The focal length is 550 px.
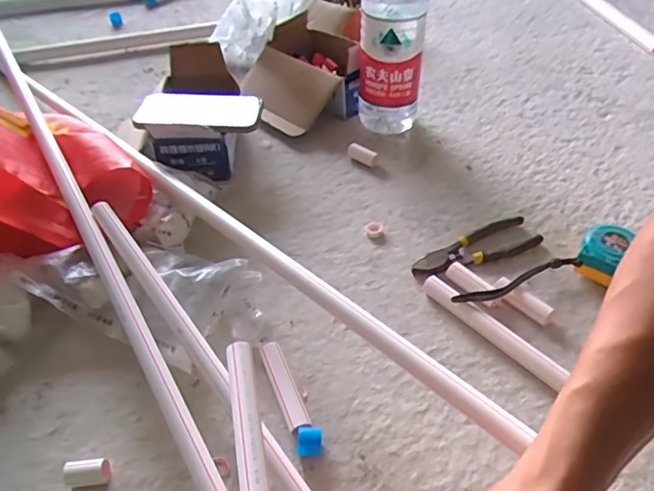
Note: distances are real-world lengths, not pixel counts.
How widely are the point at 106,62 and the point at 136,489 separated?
32.57 inches

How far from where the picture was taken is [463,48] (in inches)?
41.07

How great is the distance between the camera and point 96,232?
0.598 m

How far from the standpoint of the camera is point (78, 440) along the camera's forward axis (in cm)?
49.8

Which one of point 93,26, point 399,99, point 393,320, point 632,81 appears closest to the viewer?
point 393,320

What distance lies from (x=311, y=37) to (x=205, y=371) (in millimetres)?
657

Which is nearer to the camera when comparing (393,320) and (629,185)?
(393,320)

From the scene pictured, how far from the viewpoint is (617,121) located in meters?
0.834

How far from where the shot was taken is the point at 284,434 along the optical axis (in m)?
0.494

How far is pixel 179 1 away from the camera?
49.34 inches

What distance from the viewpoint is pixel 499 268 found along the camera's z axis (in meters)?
0.621

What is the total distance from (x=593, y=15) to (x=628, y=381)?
41.06 inches

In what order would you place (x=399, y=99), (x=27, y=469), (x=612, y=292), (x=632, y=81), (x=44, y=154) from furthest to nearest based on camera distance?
(x=632, y=81) → (x=399, y=99) → (x=44, y=154) → (x=27, y=469) → (x=612, y=292)

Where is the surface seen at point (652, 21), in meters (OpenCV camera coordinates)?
(0.649, -0.446, 1.105)

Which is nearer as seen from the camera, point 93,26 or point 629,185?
point 629,185

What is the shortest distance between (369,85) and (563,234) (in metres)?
0.327

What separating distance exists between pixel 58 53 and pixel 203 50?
34.0 centimetres

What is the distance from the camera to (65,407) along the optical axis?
0.519 meters

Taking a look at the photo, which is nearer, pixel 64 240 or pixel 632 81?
pixel 64 240

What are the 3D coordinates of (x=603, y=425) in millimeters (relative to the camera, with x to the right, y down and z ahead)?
(154, 100, 308)

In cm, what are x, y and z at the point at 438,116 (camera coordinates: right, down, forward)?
(17.4, -20.2, 86.8)

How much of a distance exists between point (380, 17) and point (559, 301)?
41.9 centimetres

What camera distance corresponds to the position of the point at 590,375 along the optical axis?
318 millimetres
